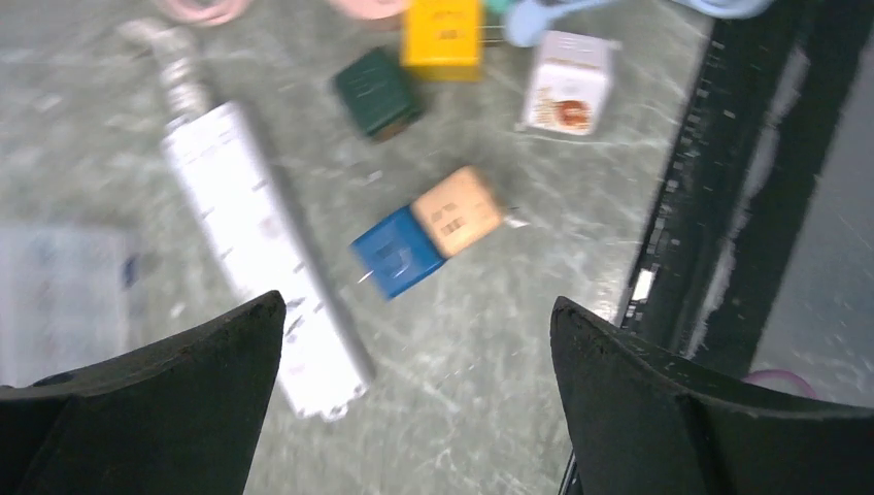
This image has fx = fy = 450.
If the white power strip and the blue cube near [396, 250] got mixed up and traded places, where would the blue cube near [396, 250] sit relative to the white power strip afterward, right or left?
Left.
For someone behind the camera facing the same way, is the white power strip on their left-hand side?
Yes.
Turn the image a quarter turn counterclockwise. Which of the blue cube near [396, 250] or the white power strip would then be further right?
The blue cube.
